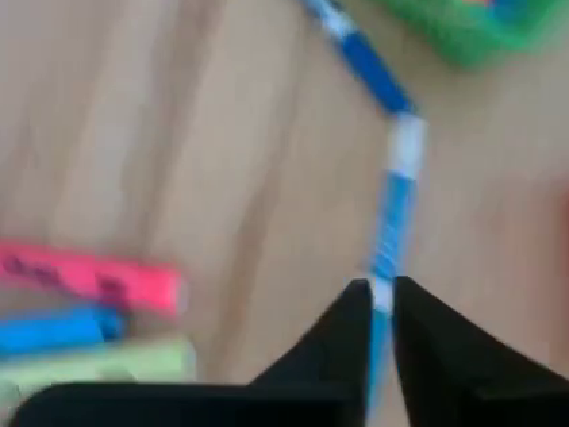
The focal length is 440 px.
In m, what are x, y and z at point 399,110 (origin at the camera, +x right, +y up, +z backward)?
(0.051, 0.046, -0.189)

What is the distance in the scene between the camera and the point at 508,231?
0.182m

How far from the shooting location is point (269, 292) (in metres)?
0.188

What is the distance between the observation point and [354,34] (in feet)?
0.626

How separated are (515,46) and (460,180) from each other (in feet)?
0.190

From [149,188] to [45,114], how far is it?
0.181 feet

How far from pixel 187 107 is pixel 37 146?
0.216 feet

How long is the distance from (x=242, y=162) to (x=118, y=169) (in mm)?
53

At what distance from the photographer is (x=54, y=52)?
20.1cm

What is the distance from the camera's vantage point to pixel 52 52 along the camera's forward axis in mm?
201

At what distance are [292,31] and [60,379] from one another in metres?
0.171

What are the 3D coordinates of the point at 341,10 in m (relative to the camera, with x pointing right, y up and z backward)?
(0.026, 0.091, -0.193)

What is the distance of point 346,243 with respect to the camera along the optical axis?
0.615ft

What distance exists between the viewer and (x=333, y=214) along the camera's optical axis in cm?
18.9

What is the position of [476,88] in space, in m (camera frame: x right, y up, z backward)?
(0.086, 0.056, -0.187)

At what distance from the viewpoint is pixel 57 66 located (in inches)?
7.90

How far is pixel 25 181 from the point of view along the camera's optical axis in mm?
198
